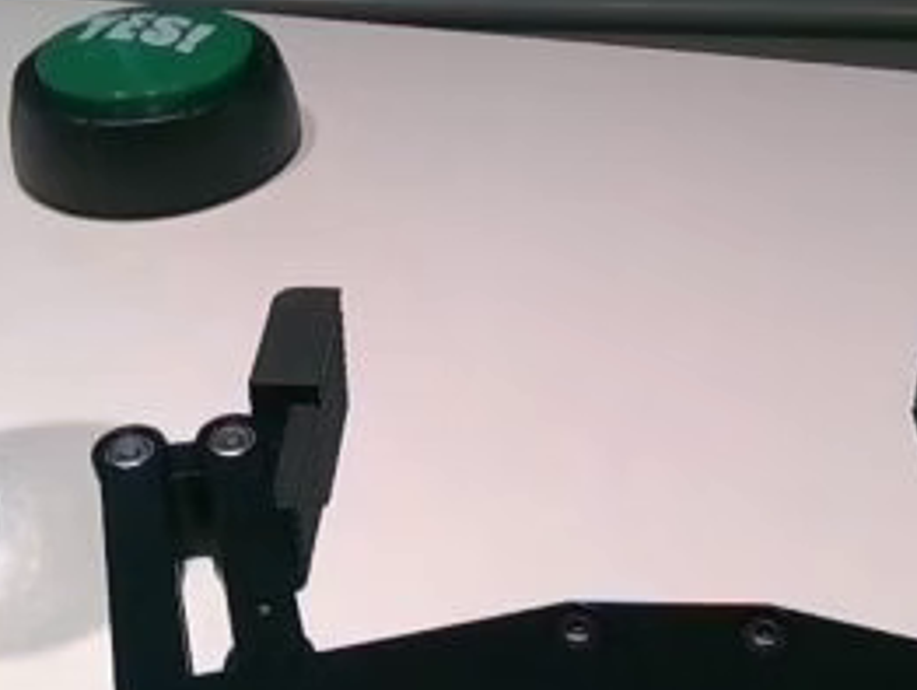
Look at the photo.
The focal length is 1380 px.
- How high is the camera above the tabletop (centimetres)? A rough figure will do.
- roughly 22 centimetres
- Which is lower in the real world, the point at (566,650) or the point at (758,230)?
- the point at (758,230)
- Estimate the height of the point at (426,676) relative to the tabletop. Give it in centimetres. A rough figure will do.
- roughly 13 centimetres
